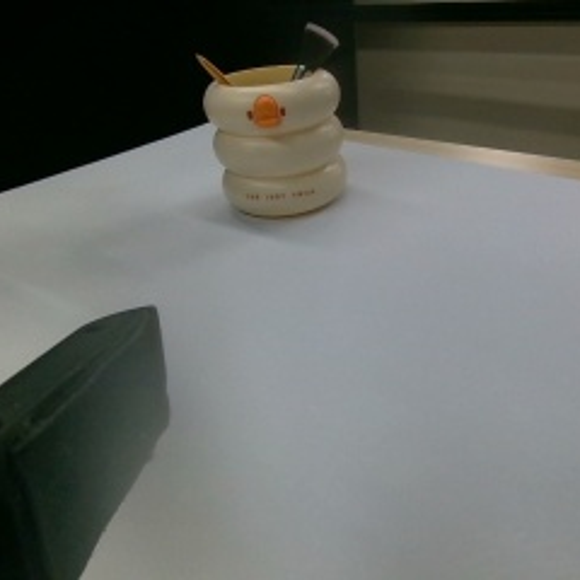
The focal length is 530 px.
**open gripper how much for the cream cup located at (281, 126)? Measure in centimeters.**
9.7 centimetres

**please estimate depth for the cream cup located at (281, 126)
Measure in centimeters.**
36.8 centimetres

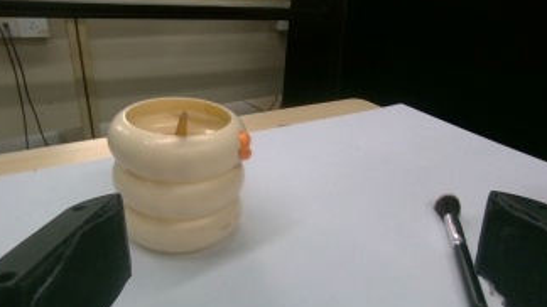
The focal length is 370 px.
**open gripper how much for the cup located at (178, 176)? Measure in centimeters.**
9.6 centimetres

**please estimate depth for the cup located at (178, 176)
Measure in centimeters.**
24.8 centimetres

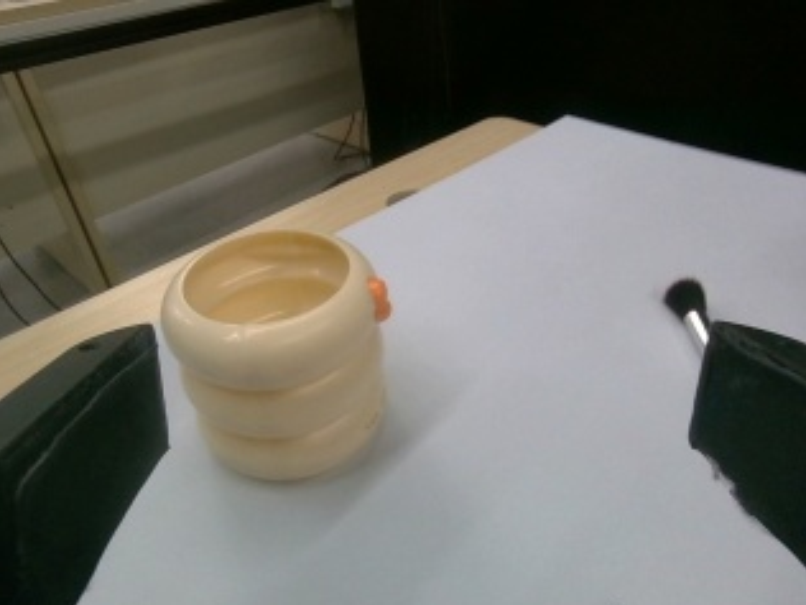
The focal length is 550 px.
**open gripper how much for the cream ringed pot located at (276, 348)? Measure in centimeters.**
9.9 centimetres

**please estimate depth for the cream ringed pot located at (276, 348)
Measure in centimeters.**
22.7 centimetres

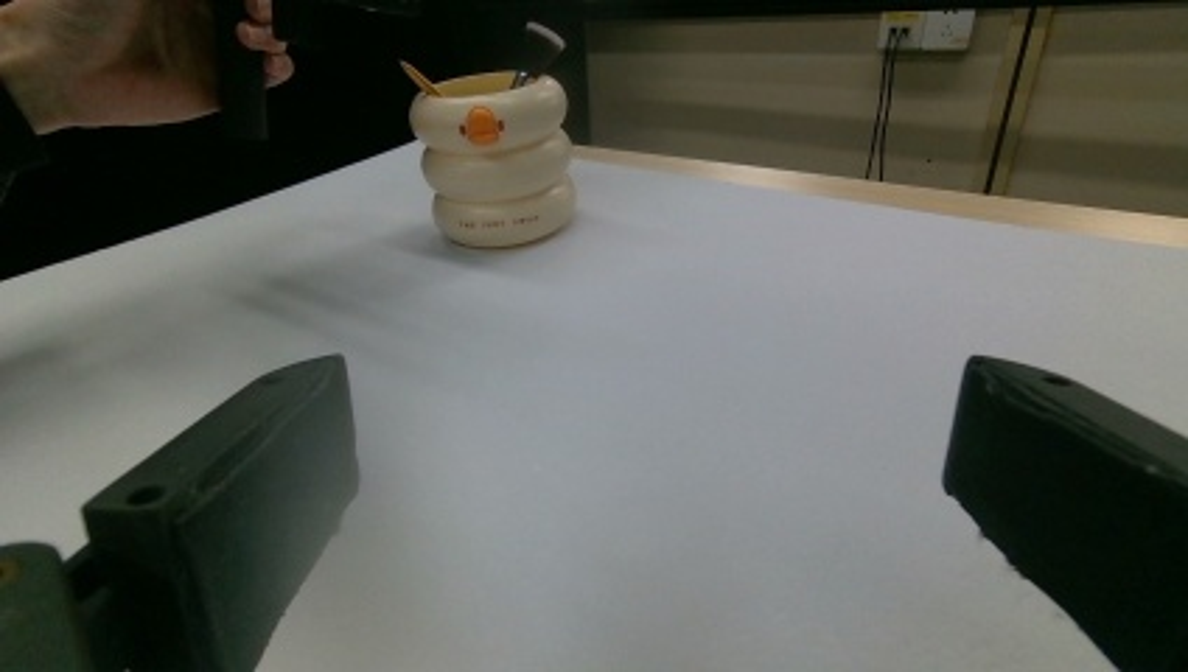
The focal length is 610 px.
**please estimate depth for the cup located at (491, 161)
Measure in centimeters.**
37.5 centimetres

